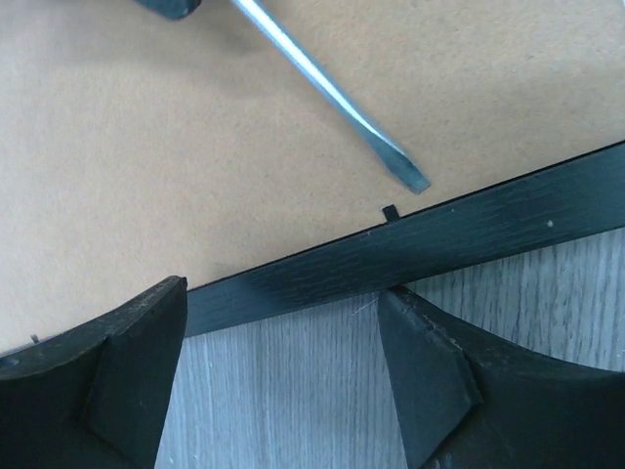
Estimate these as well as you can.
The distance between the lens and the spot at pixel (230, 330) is 20 cm.
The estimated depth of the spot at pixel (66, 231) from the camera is 22 cm.
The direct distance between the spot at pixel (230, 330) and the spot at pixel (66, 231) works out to 11 cm.
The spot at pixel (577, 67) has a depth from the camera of 10 cm.
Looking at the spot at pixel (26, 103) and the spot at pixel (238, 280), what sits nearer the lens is the spot at pixel (238, 280).
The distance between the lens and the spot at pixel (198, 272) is 17 cm.
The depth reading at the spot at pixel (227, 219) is 16 cm.
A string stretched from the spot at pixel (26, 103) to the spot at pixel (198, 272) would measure 15 cm.
